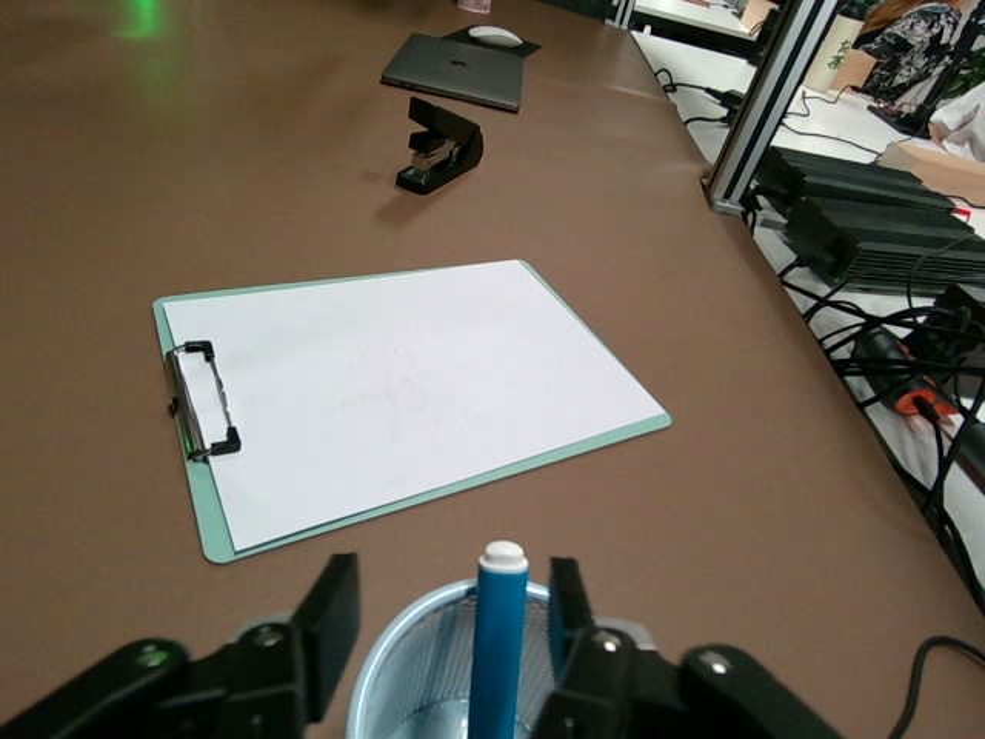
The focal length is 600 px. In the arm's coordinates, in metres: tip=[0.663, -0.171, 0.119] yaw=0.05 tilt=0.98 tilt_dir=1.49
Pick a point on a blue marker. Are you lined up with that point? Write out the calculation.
Blue marker: pixel (500, 593)
Where the gripper would land if lowered straight down: (433, 674)
Gap right in the image: about 0.013 m
Gap up in the image: about 0.002 m
Image right, in the arm's axes = (cos(yaw), sin(yaw)) = (cos(0.05), sin(0.05)) = (0.999, 0.050)
Image up, in the arm's axes = (-sin(yaw), cos(yaw)) = (-0.050, 0.999)
Move = gap right * image right + gap up * image up = 0.013 * (0.999, 0.050) + 0.002 * (-0.050, 0.999) = (0.013, 0.003) m
New position = tip + move = (0.663, -0.171) + (0.013, 0.003) = (0.676, -0.168) m
Length of the move = sqrt(0.013^2 + 0.003^2) = 0.013 m
Lined up (within 0.02 m)? 0.013 < 0.02, so yes
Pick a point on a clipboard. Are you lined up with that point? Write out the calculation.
Clipboard: pixel (357, 399)
Where the gripper would land if lowered straight down: (433, 674)
Gap right in the image: about -0.052 m
Gap up in the image: about 0.192 m
Image right, in the arm's axes = (cos(yaw), sin(yaw)) = (cos(0.05), sin(0.05)) = (0.999, 0.050)
Image up, in the arm's axes = (-sin(yaw), cos(yaw)) = (-0.050, 0.999)
Move = gap right * image right + gap up * image up = -0.052 * (0.999, 0.050) + 0.192 * (-0.050, 0.999) = (-0.062, 0.189) m
New position = tip + move = (0.663, -0.171) + (-0.062, 0.189) = (0.601, 0.018) m
Length of the move = sqrt((-0.062)^2 + 0.189^2) = 0.199 m
Lined up (within 0.02 m)? 0.199 >= 0.02, so no
